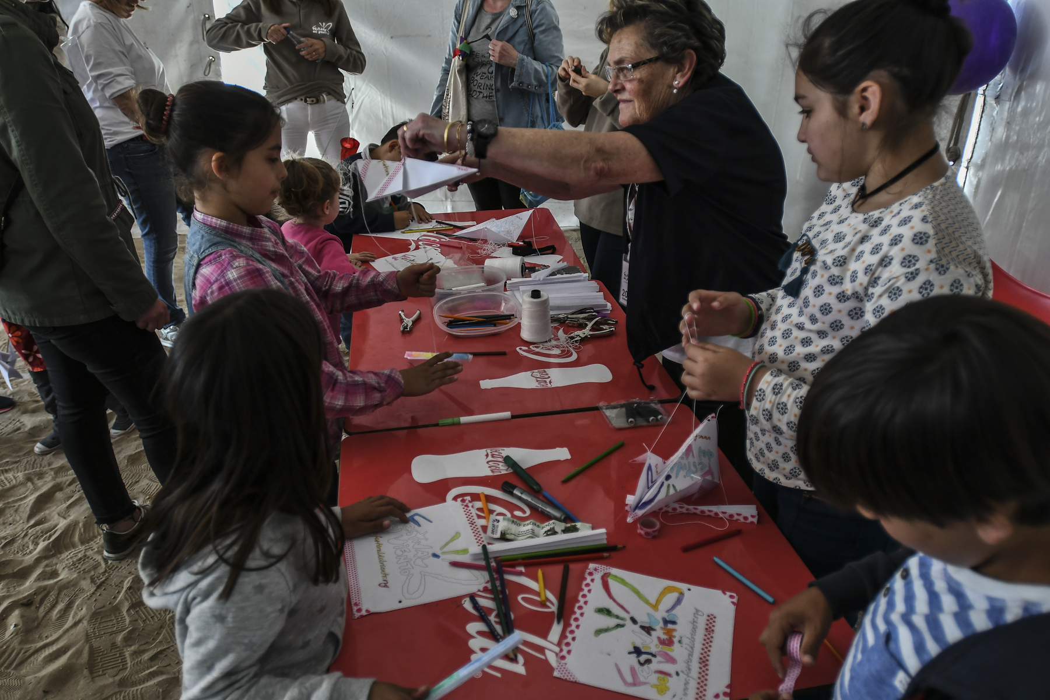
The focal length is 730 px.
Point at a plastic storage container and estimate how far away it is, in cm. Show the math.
Position in the image: (477, 308)
Edge pixels: (434, 314), (521, 308)
Apparent size = sqrt((521 - 434)^2 + (314 - 308)^2) = 87 px
True size ≈ 19.7 cm
Distance from the camera = focal length * true size / apparent size = 730 * 19.7 / 87 = 165.3 cm
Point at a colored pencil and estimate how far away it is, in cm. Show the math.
Position in the image: (562, 552)
Edge pixels: (497, 559), (626, 546)
Apparent size = sqrt((626 - 497)^2 + (559 - 546)^2) = 130 px
True size ≈ 16.8 cm
Distance from the camera = focal length * true size / apparent size = 730 * 16.8 / 130 = 94.3 cm
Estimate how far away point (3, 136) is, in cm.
125.4
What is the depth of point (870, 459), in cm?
60.6
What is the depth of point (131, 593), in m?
1.689
